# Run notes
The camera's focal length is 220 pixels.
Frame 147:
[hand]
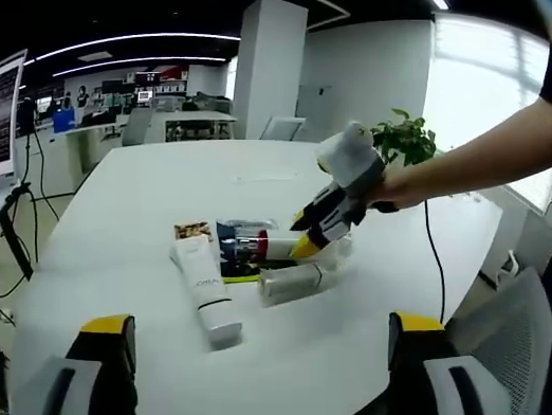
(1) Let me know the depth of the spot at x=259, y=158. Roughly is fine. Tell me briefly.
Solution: About 89 centimetres.
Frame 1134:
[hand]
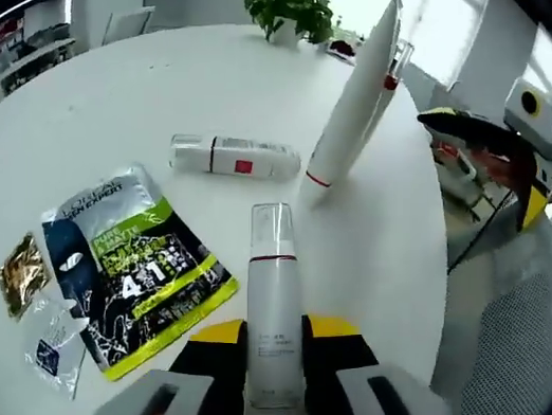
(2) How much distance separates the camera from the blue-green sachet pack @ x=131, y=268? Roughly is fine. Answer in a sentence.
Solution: It's about 13 centimetres away.
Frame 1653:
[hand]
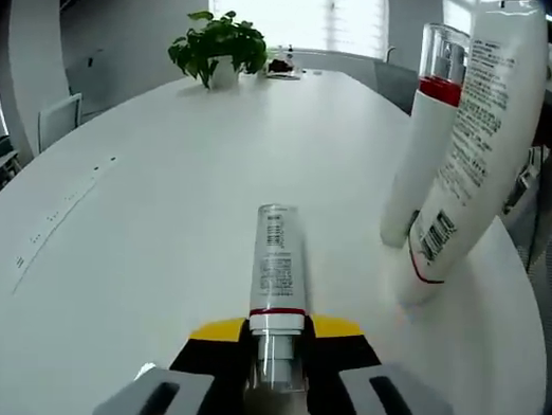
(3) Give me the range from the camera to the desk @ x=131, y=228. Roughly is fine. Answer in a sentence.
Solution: The depth is 18 centimetres.
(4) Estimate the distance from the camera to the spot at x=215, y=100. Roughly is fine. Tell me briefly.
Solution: Roughly 58 centimetres from the viewpoint.
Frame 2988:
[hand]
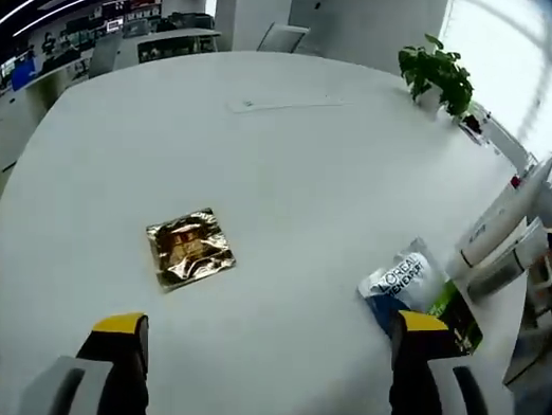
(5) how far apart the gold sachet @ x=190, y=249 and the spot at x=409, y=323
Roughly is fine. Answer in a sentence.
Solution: That's roughly 16 centimetres.
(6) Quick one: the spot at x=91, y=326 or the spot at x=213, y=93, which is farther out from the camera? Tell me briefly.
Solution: The spot at x=213, y=93, I'd say.
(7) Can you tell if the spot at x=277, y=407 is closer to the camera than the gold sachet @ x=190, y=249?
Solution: Yes.
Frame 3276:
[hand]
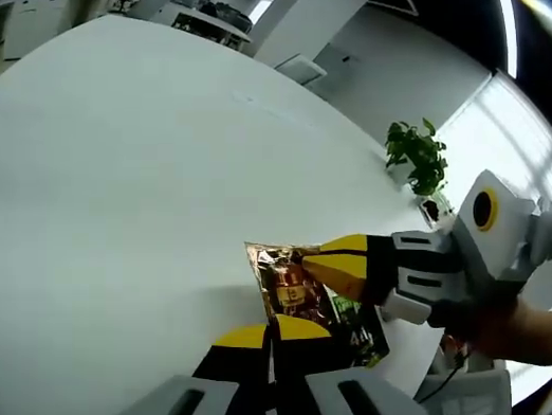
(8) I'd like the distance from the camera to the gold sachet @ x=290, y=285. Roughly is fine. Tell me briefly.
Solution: Somewhere near 14 centimetres.
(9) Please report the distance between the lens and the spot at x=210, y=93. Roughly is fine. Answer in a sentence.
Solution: I'd estimate 35 centimetres.
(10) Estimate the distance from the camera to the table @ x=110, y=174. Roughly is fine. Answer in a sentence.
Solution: It's 15 centimetres away.
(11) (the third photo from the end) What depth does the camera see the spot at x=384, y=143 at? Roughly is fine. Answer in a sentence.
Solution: The spot at x=384, y=143 sits about 34 centimetres away.
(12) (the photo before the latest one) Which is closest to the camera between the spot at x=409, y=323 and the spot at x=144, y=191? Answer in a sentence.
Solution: It's the spot at x=409, y=323.
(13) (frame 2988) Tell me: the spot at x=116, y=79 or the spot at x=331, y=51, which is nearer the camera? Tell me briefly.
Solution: The spot at x=116, y=79, I think.
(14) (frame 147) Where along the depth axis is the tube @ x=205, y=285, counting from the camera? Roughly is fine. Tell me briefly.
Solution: Approximately 25 centimetres.
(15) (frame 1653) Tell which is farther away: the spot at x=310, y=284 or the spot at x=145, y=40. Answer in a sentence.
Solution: The spot at x=145, y=40 lies farther out.
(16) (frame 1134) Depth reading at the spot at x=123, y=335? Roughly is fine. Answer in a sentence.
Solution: The spot at x=123, y=335 sits about 10 centimetres away.
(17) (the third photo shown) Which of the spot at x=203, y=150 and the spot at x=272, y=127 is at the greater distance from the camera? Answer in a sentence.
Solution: The spot at x=272, y=127 is the more distant one.
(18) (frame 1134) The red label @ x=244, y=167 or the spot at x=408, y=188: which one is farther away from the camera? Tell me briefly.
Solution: The spot at x=408, y=188, by depth.
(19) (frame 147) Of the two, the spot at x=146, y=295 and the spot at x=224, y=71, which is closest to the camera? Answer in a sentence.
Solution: The spot at x=146, y=295 is nearer the lens.
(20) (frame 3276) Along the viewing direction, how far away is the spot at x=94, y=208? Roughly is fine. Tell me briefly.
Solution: About 12 centimetres from the camera.
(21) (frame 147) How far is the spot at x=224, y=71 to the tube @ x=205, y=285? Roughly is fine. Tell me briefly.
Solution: About 693 centimetres, straight-line.
